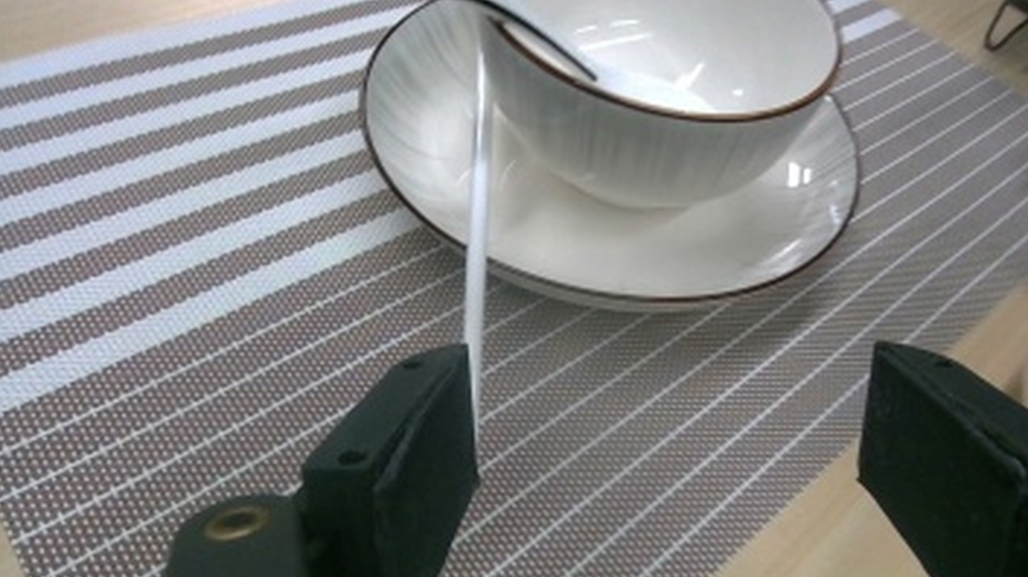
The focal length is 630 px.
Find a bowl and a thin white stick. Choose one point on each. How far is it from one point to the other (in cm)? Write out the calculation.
Bowl: at (653, 150), depth: about 17.4 cm
Thin white stick: at (481, 144), depth: about 19.7 cm
Difference across the image: about 5.3 cm
Depth difference = 19.7 - 17.4 = 2.3 cm
Straight-line distance = sqrt(difference across the image^2 + depth difference^2) = sqrt(5.3^2 + 2.3^2) = 5.8 cm
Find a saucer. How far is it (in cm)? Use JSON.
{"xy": [601, 254], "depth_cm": 22.2}
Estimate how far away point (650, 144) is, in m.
0.173
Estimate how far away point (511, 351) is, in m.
0.204
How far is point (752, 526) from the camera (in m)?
0.185
